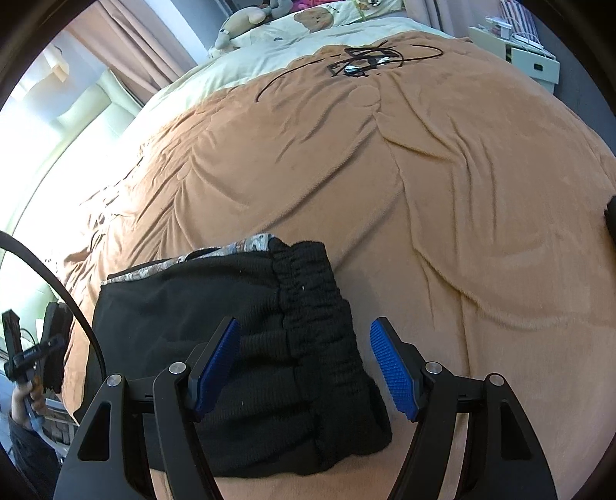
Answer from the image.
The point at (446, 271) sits 16.6 centimetres from the camera.
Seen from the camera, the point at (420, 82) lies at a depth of 27.8 centimetres.
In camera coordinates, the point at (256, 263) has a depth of 19.1 centimetres.
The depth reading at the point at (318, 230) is 23.8 centimetres.
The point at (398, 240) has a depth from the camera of 19.6 centimetres.
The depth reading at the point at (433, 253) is 17.6 centimetres.
